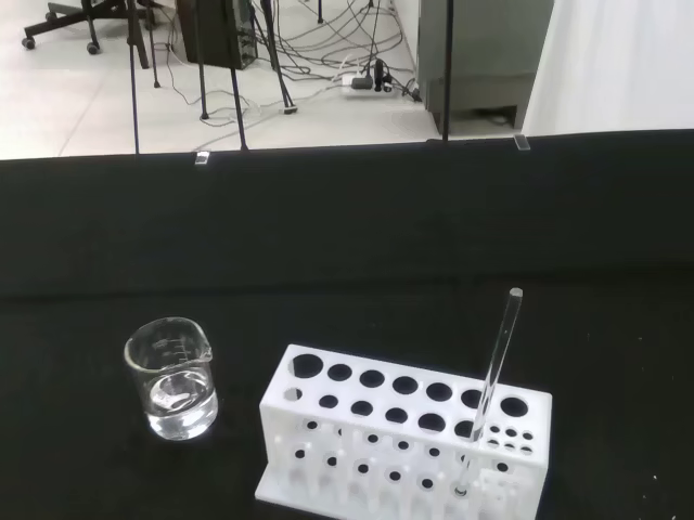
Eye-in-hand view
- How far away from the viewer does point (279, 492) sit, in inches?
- 22.5 inches.
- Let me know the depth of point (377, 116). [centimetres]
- 276.2 centimetres.
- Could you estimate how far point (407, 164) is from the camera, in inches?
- 39.4 inches.
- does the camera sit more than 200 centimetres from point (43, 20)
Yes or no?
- Yes.
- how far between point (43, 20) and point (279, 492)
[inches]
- 151.0 inches.
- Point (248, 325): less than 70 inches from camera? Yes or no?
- Yes.
